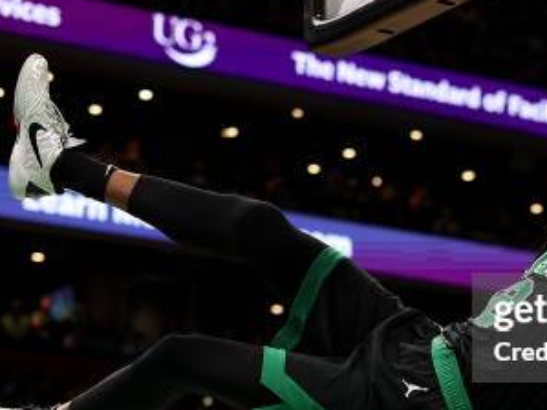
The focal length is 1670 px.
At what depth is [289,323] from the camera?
572 cm

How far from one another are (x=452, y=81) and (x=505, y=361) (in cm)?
1465

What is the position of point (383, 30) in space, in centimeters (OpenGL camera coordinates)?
(43, 68, -651)

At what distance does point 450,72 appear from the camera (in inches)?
787

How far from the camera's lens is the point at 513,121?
20020 millimetres

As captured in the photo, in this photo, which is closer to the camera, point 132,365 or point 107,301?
point 132,365

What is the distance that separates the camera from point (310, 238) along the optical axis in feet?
18.3

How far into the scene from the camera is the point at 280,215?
5.41m

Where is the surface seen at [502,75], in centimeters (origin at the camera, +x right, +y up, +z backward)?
(281, 159, -2037)

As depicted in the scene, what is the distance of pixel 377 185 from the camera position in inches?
925

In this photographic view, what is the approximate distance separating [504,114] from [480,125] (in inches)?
13.8

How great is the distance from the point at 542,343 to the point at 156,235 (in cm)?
1462

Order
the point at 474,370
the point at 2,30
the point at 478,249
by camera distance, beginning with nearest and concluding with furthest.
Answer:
the point at 474,370, the point at 2,30, the point at 478,249

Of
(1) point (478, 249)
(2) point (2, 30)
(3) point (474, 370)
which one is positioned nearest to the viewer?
(3) point (474, 370)

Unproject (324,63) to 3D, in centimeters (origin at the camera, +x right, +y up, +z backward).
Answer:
(59, 163, -1914)

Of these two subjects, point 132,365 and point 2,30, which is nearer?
point 132,365

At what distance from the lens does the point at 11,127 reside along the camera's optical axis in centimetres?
2074

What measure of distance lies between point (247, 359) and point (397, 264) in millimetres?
15317

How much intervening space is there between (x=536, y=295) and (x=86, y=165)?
1588 millimetres

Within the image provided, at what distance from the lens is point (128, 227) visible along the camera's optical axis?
19.3m

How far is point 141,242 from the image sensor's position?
19.7 m

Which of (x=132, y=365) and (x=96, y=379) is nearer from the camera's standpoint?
(x=132, y=365)

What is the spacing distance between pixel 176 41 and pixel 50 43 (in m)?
1.43
